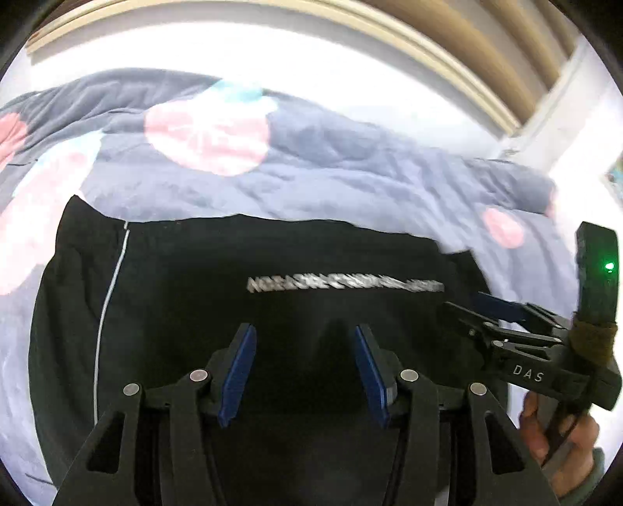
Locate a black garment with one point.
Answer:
(241,323)

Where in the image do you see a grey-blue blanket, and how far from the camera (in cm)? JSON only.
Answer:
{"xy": [351, 171], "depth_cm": 39.6}

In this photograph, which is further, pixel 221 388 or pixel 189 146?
pixel 189 146

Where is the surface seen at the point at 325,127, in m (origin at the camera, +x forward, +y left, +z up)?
(0.394, -0.034, 0.253)

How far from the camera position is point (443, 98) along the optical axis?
45.8 centimetres

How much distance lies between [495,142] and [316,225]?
84.4 centimetres

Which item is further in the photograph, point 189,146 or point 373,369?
point 189,146

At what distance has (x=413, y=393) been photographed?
65 millimetres

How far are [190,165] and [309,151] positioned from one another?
200 millimetres

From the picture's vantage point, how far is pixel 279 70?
38.3cm

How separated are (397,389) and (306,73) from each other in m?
0.56

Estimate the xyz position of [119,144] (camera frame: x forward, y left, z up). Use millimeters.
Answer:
(251, 286, 184)

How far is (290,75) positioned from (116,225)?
45.7cm

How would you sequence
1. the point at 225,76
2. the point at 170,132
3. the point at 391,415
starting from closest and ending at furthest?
the point at 391,415, the point at 170,132, the point at 225,76

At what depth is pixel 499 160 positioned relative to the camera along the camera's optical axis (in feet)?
1.67

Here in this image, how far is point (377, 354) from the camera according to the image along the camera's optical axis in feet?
0.29

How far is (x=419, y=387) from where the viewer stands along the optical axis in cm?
6.8

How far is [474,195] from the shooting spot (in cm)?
49.0

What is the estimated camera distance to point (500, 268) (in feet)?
1.35
